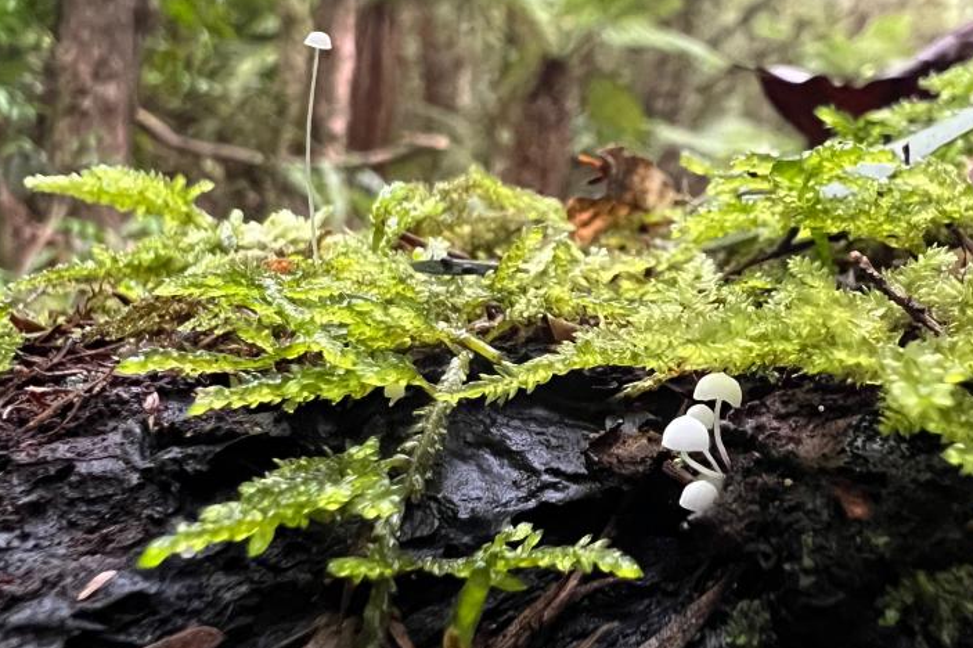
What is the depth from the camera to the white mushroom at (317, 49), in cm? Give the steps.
Edge pixels: (317, 30), (317, 255)
Real size across the line of sight ≈ 4.3 cm
Apparent size = 255 - 30 = 225 px
Focal length ≈ 960 px
Depth = focal length × real size / apparent size = 960 × 4.3 / 225 = 18.3 cm
